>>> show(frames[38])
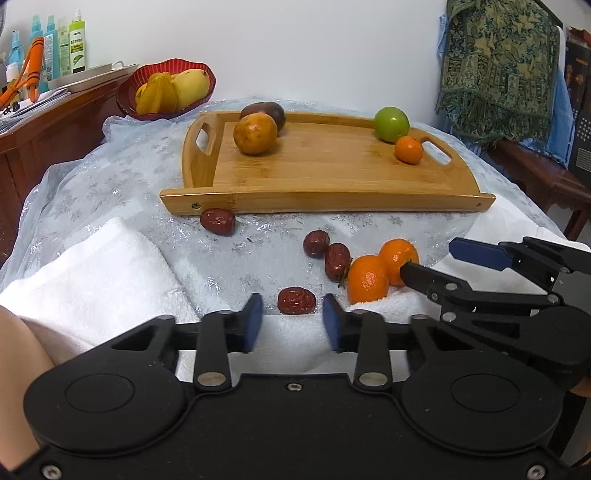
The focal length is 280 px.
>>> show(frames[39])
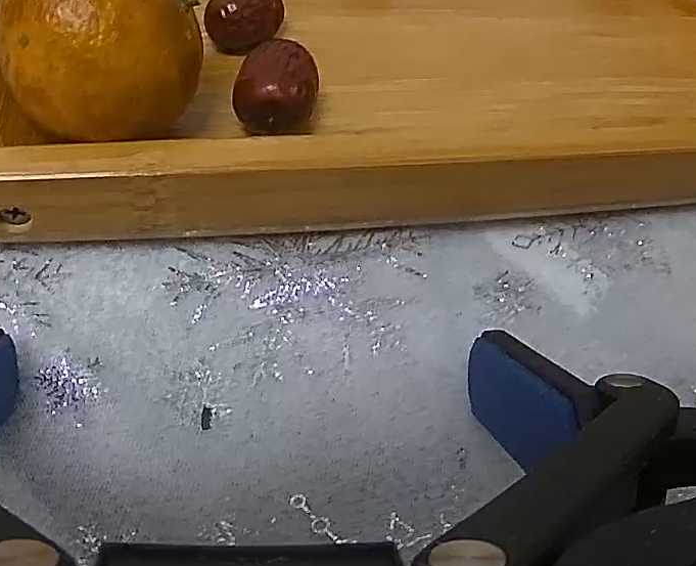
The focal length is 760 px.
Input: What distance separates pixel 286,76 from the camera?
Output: 18.3 centimeters
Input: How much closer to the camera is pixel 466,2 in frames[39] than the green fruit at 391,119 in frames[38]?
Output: 12.8 centimeters
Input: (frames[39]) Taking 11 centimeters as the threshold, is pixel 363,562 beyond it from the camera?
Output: no
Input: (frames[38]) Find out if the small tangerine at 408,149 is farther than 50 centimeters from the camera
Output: no
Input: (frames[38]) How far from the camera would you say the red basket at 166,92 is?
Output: 41.9 centimeters
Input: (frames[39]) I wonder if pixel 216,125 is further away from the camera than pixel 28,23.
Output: yes
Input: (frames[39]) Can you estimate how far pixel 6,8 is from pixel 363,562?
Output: 14.1 centimeters
